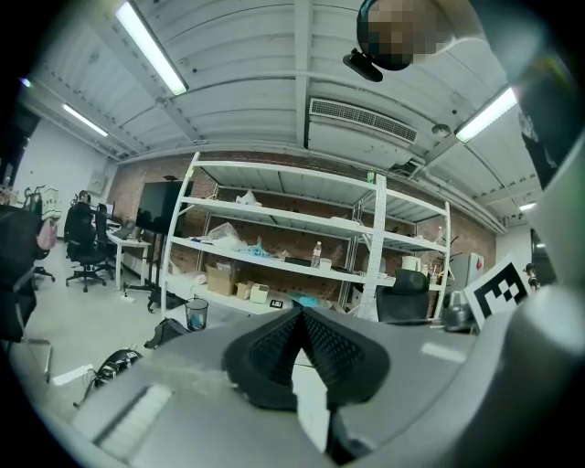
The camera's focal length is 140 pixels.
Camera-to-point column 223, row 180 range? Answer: 156cm
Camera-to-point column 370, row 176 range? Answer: 113cm
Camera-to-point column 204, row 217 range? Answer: 173cm
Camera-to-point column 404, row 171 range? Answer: 160cm
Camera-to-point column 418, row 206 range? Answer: 110cm
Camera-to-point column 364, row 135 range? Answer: 121cm
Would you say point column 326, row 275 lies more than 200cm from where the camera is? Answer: no
